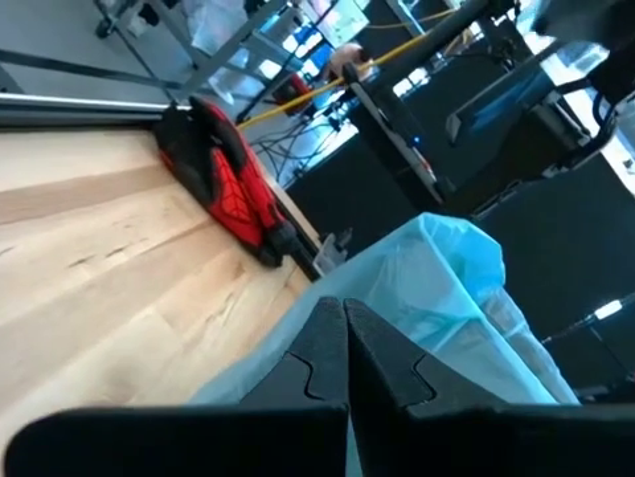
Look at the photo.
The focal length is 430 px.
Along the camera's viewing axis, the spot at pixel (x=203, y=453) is 1.4 in out.
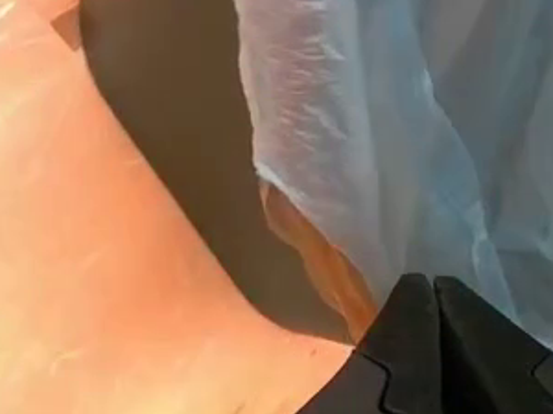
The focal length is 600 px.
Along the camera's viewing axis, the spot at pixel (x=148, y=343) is 7.1 in out.
